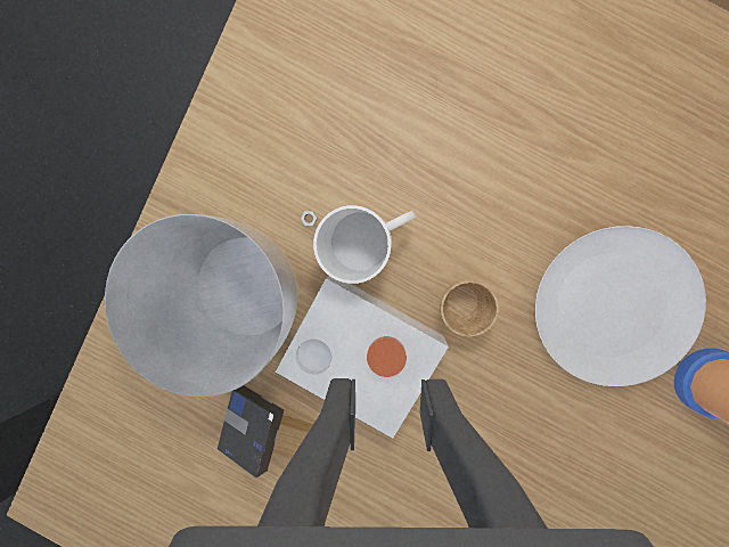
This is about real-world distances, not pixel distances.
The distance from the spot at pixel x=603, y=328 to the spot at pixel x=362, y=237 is 348 mm.
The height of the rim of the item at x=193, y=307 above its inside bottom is 150 mm.
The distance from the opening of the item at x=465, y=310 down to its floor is 53 mm.
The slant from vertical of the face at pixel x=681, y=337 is 61 deg.
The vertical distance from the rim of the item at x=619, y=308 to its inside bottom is 18 mm.
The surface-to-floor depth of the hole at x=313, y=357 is 15 mm.
